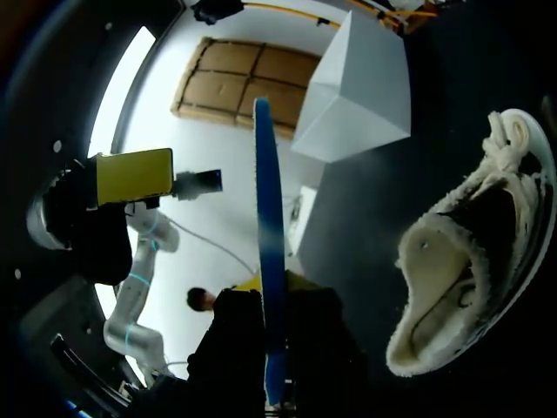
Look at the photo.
(1) checking depth order, the point at <185, 117> or the point at <321, 209> nearer the camera? Tell me briefly.
Solution: The point at <321, 209> is closer.
(2) Camera distance of the point at <298, 230>? Tell me briefly.
Solution: Roughly 4.2ft.
(3) Give an estimate of the distance between the point at <185, 117> and the point at <152, 92>. Tell me briefly.
Solution: About 2.0ft, straight-line.
(4) Tell which is farther away: the point at <152, 92> or the point at <424, 222>. Tell me briefly.
Solution: I'd go with the point at <152, 92>.
(5) If I'm looking through this camera, how far away is the point at <189, 141>? Tell me briefly.
Solution: About 4.6ft from the camera.
(6) In this picture, how far from the camera is the point at <251, 184>? Tell me briefly.
Solution: Close to 4.8ft.
(7) How far do you reckon the point at <251, 184> is from the point at <189, 141>? Tell me briefly.
Solution: They're about 2.2ft apart.
